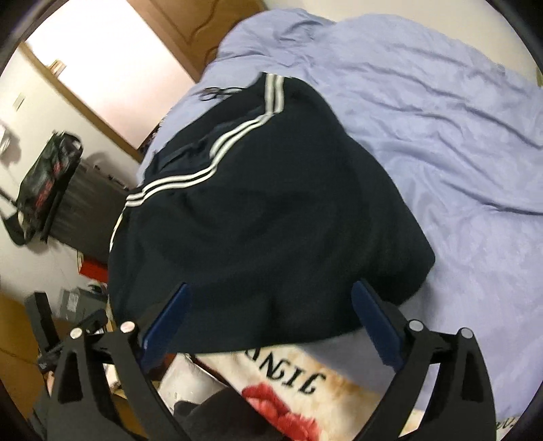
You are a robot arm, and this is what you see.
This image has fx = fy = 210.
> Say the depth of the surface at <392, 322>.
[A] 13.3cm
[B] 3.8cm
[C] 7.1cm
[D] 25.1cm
C
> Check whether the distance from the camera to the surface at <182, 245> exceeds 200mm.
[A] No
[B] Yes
B
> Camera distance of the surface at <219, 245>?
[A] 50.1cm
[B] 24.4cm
B
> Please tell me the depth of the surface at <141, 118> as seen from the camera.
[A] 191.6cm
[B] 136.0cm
A
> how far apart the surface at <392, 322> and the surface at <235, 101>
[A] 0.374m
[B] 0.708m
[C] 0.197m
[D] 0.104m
A
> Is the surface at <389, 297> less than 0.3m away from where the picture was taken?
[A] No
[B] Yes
B
